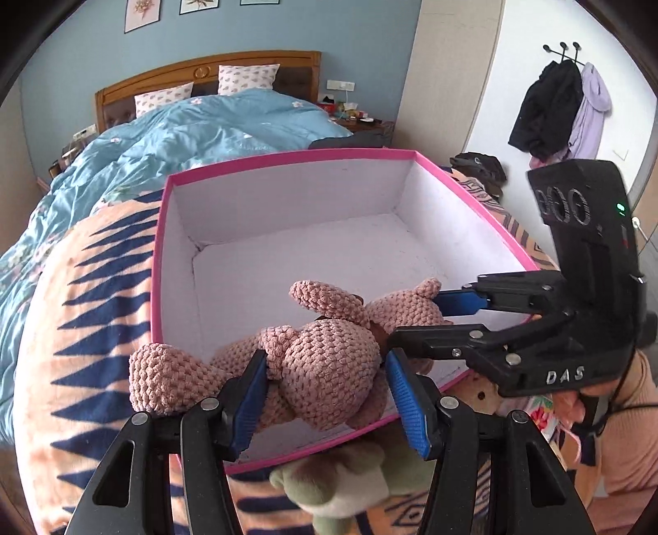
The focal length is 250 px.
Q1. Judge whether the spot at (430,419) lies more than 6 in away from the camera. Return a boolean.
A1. false

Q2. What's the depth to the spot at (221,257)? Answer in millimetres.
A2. Close to 262 mm.

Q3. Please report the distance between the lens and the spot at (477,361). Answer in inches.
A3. That's 3.7 in.

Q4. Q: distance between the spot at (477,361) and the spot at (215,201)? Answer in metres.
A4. They're about 0.248 m apart.

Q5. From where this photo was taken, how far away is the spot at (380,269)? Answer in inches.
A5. 11.0 in.

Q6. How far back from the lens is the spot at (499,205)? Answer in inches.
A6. Looks like 18.2 in.

